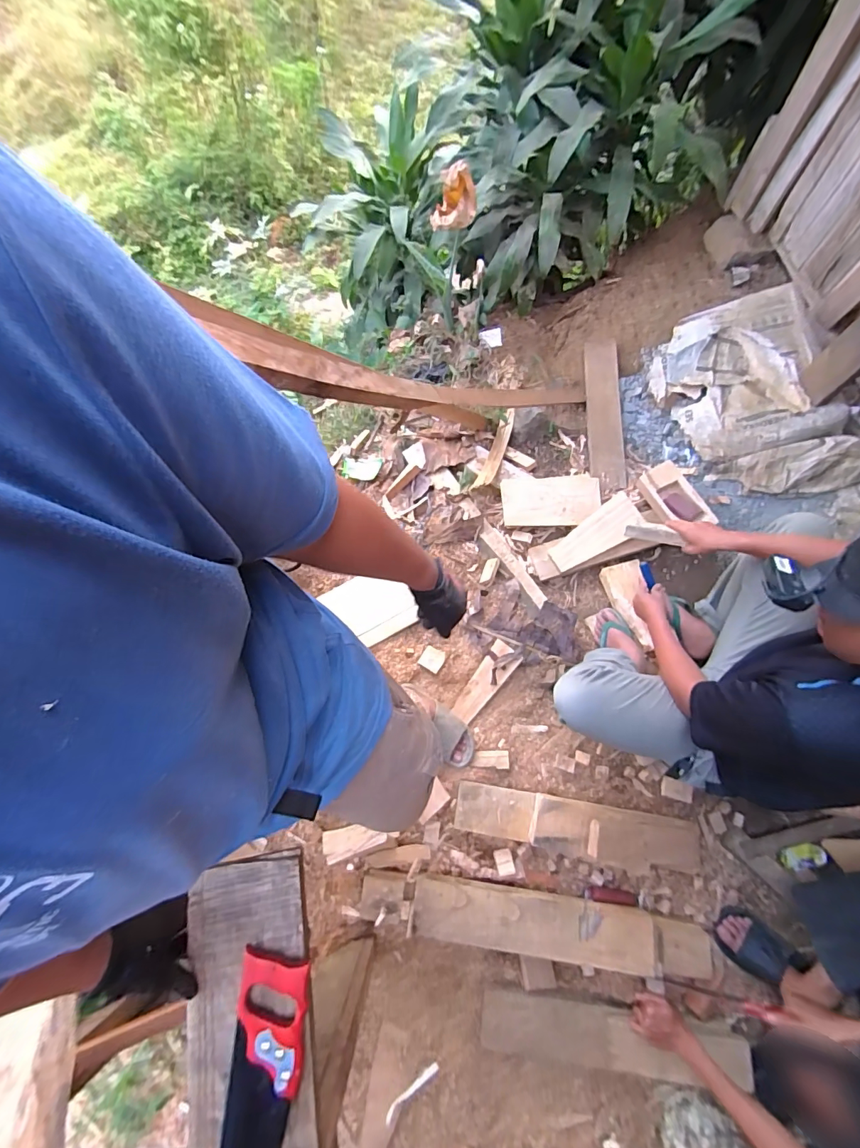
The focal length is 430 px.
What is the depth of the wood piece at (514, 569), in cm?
148.0
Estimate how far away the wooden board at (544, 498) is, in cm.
153.5
